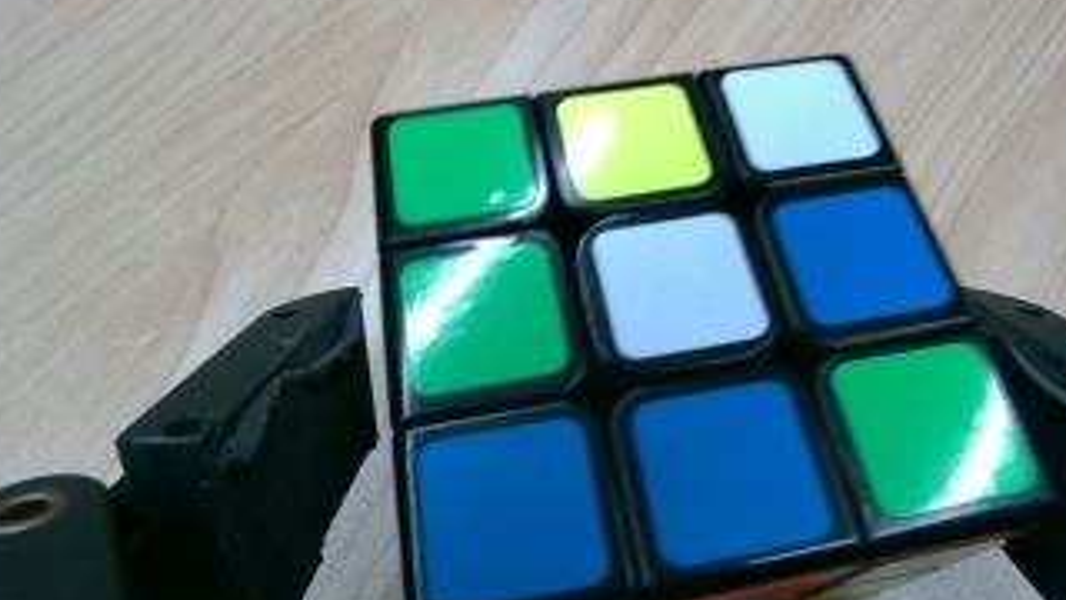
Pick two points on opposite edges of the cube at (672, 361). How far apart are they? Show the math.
Actual size ≈ 5.8 cm
Edge pixels: (392, 400), (973, 321)
Apparent size = √((973 − 392)² + (400 − 321)²) = 586 px
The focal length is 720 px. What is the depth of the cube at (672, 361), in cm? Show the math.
Distance = focal length × actual size ÷ apparent size = 720 × 5.8 ÷ 586 = 7.1 cm
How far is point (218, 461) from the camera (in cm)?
6.5
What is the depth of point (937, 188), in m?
0.14
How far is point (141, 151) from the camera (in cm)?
14.8
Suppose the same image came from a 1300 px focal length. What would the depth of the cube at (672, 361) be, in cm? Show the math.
Distance = focal length × actual size ÷ apparent size = 1300 × 5.8 ÷ 586 = 12.9 cm
